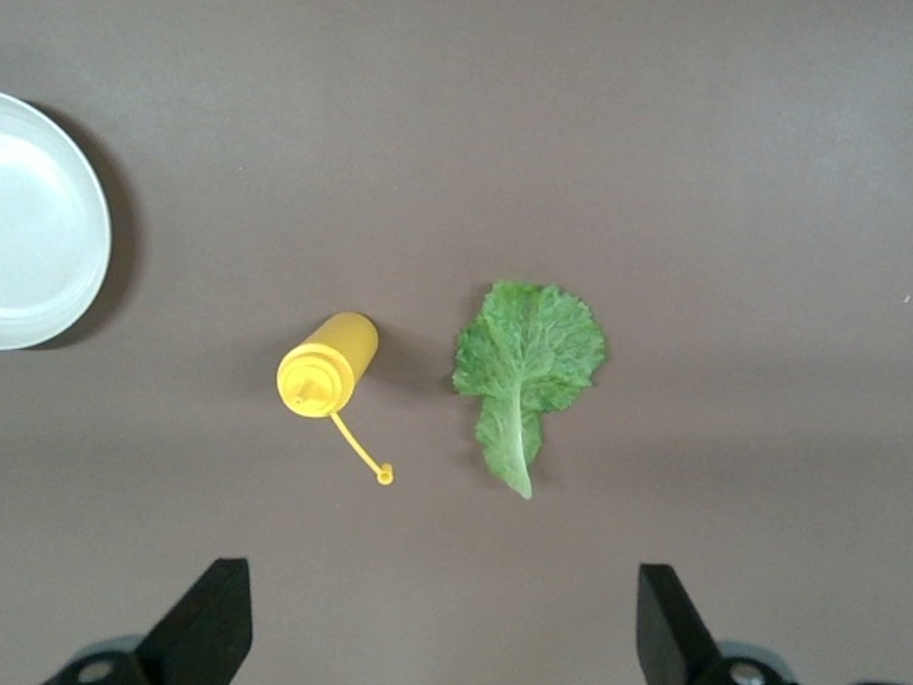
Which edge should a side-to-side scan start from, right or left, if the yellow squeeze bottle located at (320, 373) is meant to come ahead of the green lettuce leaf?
left
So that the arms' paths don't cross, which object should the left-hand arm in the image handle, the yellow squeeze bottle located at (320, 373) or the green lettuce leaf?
the yellow squeeze bottle
